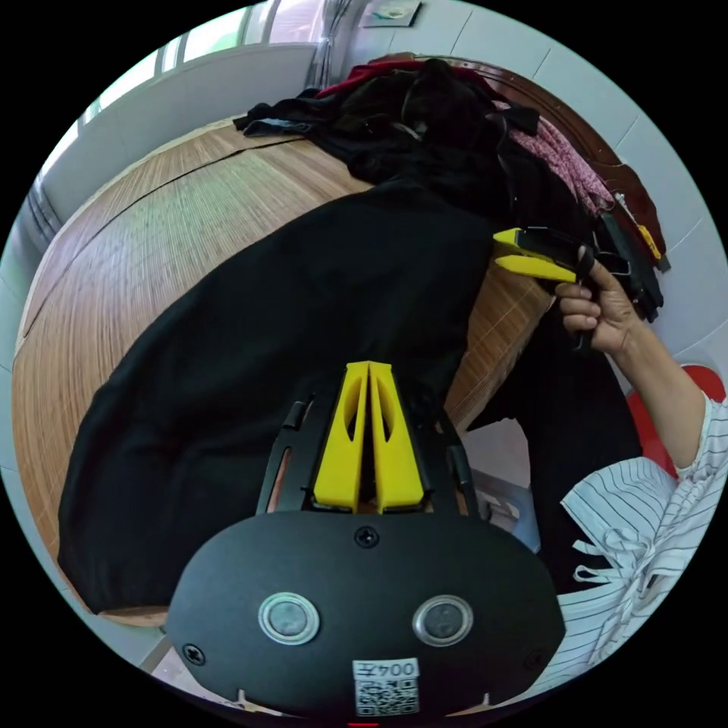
Question: Please give distance of the surface at (475,408) from the surface at (205,252). [inches] Return JSON.
Answer: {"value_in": 17.9}

Question: Of the surface at (243,249) and the surface at (293,209), which has the smaller depth? Return JSON.
Answer: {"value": "surface at (243,249)"}

Question: By what amount is the surface at (205,252) deeper than the surface at (396,547) (inches)? Return JSON.
Answer: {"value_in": 7.8}

Question: nearer the camera? the surface at (475,408) or the surface at (248,286)
Return JSON.
Answer: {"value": "surface at (248,286)"}

Question: Report the depth value at the surface at (242,218). [inches] Return JSON.
Answer: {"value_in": 10.8}

